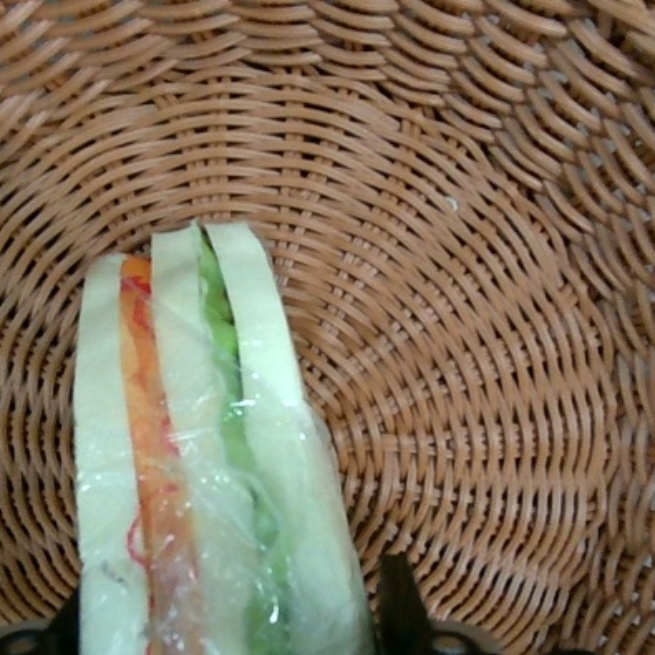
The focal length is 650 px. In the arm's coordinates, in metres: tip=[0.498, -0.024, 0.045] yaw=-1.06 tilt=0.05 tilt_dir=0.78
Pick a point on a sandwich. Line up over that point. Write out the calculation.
Sandwich: at (204, 518)
Where the gripper would land: (256, 581)
Error right in the image ≈ -0.006 m
Error up in the image ≈ 0.030 m
Image right, in the arm's axes = (cos(yaw), sin(yaw)) = (cos(-1.06), sin(-1.06)) = (0.489, -0.872)
Image up, in the arm's axes = (-sin(yaw), cos(yaw)) = (0.872, 0.489)
Move = error right · image right + error up · image up = -0.006 · (0.489, -0.872) + 0.030 · (0.872, 0.489) = (0.023, 0.020) m
Goal = tip + move = (0.498, -0.024) + (0.023, 0.020) = (0.521, -0.004) m
Length of the move = √(0.023² + 0.020²) = 0.030 m
Lined up already (within 0.02 m)? 0.030 ≥ 0.02, so no
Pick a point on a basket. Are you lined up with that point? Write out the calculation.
Basket: at (533, 368)
Where the gripper would land: (256, 581)
Error right in the image ≈ 0.078 m
Error up in the image ≈ 0.050 m
Image right, in the arm's axes = (cos(yaw), sin(yaw)) = (cos(-1.06), sin(-1.06)) = (0.489, -0.872)
Image up, in the arm's axes = (-sin(yaw), cos(yaw)) = (0.872, 0.489)
Move = error right · image right + error up · image up = 0.078 · (0.489, -0.872) + 0.050 · (0.872, 0.489) = (0.082, -0.044) m
Goal = tip + move = (0.498, -0.024) + (0.082, -0.044) = (0.580, -0.068) m
Length of the move = √(0.082² + (-0.044)²) = 0.093 m
Lined up (within 0.02 m)? 0.093 ≥ 0.02, so no
